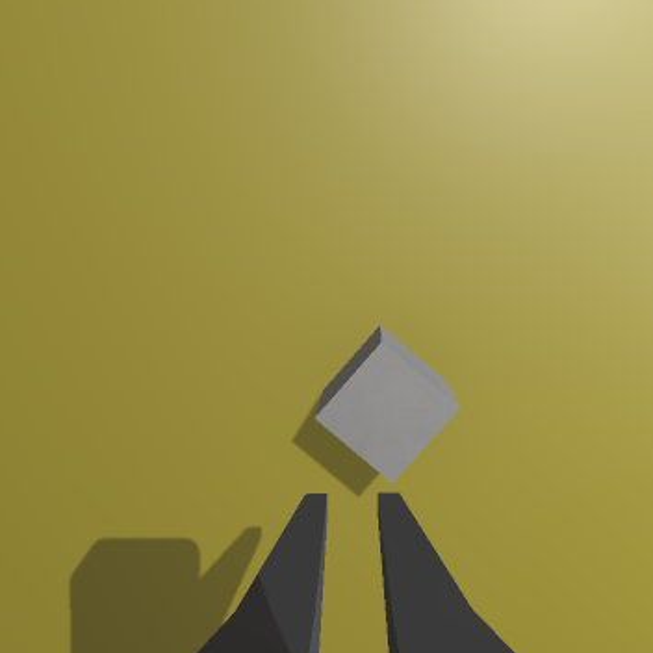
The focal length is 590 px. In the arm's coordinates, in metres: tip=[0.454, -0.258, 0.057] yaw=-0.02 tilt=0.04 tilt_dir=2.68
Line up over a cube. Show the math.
Cube: at (386, 405)
Going straight down, the gripper lands at: (357, 424)
Error right in the picture ≈ 0.010 m
Error up in the picture ≈ 0.006 m
Picture right, in the arm's axes = (cos(yaw), sin(yaw)) = (cos(-0.02), sin(-0.02)) = (1.000, -0.020)
Picture up, in the arm's axes = (-sin(yaw), cos(yaw)) = (0.020, 1.000)
Move = error right × picture right + error up × picture up = 0.010 × (1.000, -0.020) + 0.006 × (0.020, 1.000) = (0.010, 0.006) m
Target = tip + move = (0.454, -0.258) + (0.010, 0.006) = (0.464, -0.252) m
Distance to move = √(0.010² + 0.006²) = 0.012 m
Lined up already (within 0.02 m)? 0.012 < 0.02, so yes
